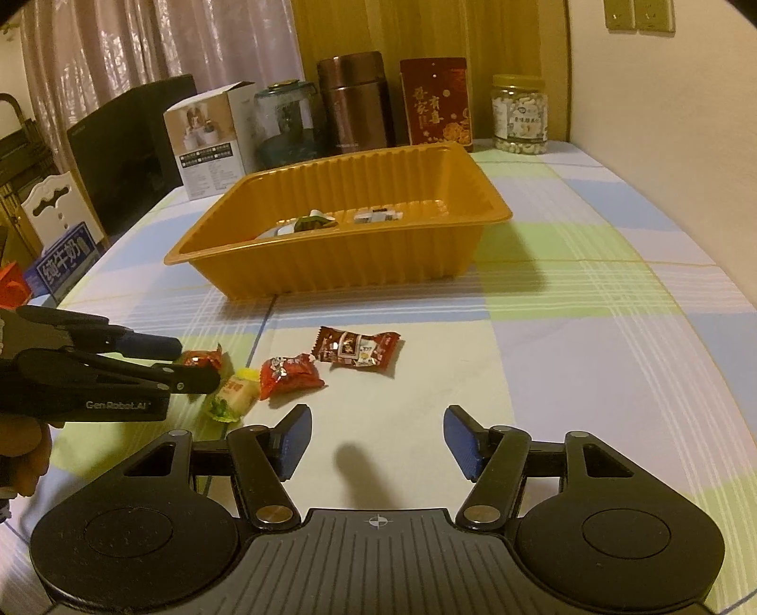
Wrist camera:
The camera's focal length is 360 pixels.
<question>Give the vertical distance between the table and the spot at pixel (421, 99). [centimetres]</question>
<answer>9.9 centimetres</answer>
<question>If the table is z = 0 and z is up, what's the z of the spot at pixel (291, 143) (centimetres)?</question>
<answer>5.8 centimetres</answer>
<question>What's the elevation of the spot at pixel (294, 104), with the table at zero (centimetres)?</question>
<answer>12.1 centimetres</answer>
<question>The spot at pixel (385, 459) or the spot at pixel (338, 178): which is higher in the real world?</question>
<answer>the spot at pixel (338, 178)</answer>
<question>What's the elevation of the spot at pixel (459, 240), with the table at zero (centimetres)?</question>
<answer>4.1 centimetres</answer>
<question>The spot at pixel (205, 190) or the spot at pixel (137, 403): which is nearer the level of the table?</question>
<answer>the spot at pixel (205, 190)</answer>
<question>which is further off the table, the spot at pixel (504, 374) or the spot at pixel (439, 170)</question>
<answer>the spot at pixel (439, 170)</answer>
